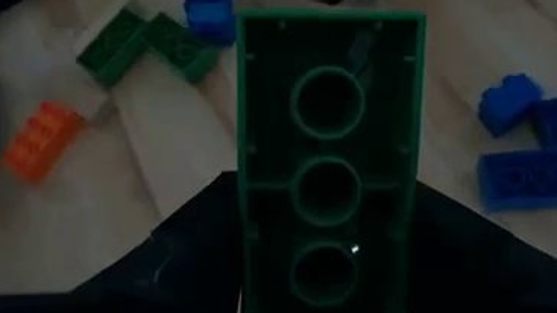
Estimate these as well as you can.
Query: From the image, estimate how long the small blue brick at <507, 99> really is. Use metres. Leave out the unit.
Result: 0.039
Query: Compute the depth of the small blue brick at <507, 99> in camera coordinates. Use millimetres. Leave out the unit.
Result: 309
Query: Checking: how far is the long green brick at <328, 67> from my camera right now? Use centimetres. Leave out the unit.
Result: 8.5
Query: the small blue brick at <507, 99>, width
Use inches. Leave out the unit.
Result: 1.0
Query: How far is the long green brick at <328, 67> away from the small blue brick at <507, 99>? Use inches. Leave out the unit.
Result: 10.3
